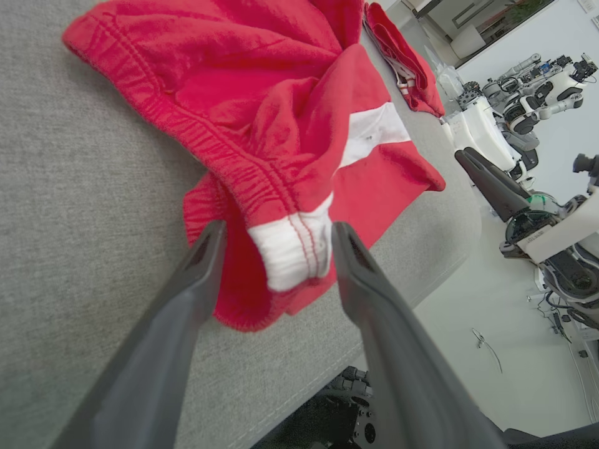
What's the camera's distance to the surface at column 374, row 117?
A: 26.7 cm
B: 14.0 cm
A: 26.7 cm
What's the camera's distance to the surface at column 463, row 136?
A: 385.6 cm
B: 195.2 cm
C: 98.8 cm
B: 195.2 cm
Has the surface at column 284, row 274 got more than 16 cm of space between it and the camera?
A: Yes
B: No
B: No
Estimate depth: the surface at column 209, row 144.
A: 12.1 cm
B: 45.0 cm
C: 29.0 cm
D: 18.7 cm
A: 12.1 cm
What's the length of the vector from the surface at column 452, row 310 to the surface at column 463, row 136?
A: 78.7 cm
B: 121.2 cm
C: 51.2 cm
D: 186.5 cm
B: 121.2 cm
How far off is the surface at column 452, row 310 from whoever took this picture?
A: 123.6 cm
B: 59.5 cm
C: 256.9 cm
A: 123.6 cm
How far into the scene is the surface at column 307, row 324, counting from the camera?
A: 18.5 cm
B: 35.1 cm
A: 18.5 cm
Distance between the surface at column 284, row 274 and the surface at column 307, row 324 please
A: 15.5 cm
B: 9.8 cm
B: 9.8 cm
